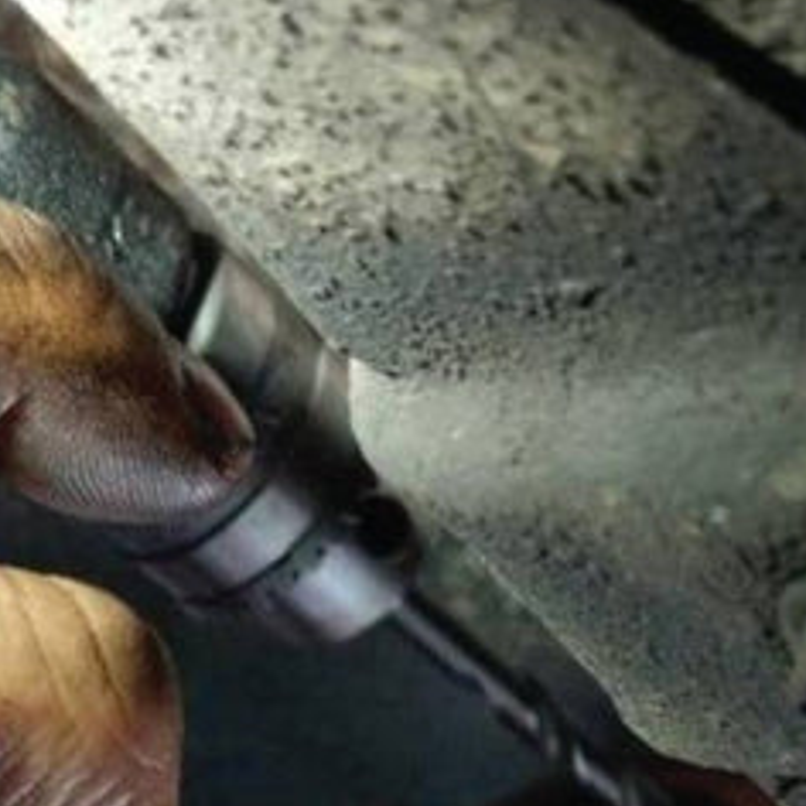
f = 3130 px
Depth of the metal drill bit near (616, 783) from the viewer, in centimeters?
~35.8 centimeters.
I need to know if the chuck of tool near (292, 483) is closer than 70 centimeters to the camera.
Yes.
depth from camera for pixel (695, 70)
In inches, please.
~7.4 inches.
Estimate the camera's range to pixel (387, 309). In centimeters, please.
~21.8 centimeters.
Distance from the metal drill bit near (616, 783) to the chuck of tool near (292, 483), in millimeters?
~83 millimeters.
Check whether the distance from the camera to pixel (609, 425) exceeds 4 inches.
Yes.
